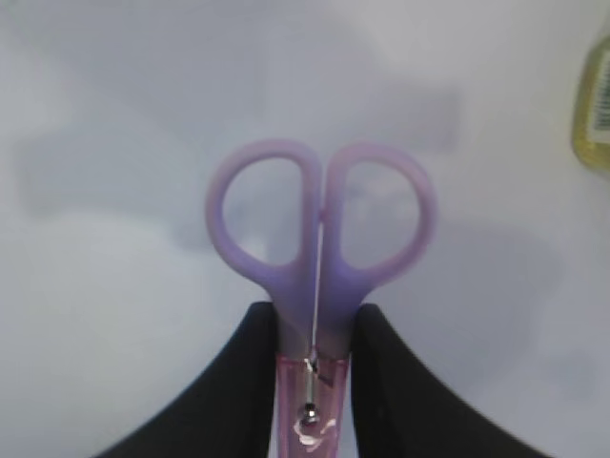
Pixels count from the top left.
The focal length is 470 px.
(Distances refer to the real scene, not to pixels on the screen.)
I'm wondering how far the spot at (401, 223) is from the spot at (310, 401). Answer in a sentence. The distance of the spot at (310, 401) from the spot at (401, 223) is about 3.4 inches.
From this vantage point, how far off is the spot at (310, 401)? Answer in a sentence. The z-distance from the camera to the spot at (310, 401) is 4.9 inches.
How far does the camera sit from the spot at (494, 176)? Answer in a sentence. In camera coordinates, the spot at (494, 176) has a depth of 7.7 inches.
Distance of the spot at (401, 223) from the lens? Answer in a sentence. Measured from the camera, the spot at (401, 223) is 7.4 inches away.
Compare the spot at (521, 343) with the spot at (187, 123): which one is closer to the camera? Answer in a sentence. Looking at the spot at (521, 343) and the spot at (187, 123), the camera sits closer to the spot at (187, 123).
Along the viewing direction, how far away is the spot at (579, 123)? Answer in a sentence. In this image, the depth of the spot at (579, 123) is roughly 7.6 inches.
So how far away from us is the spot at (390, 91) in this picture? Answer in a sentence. From the look of it, the spot at (390, 91) is 6.9 inches from the camera.
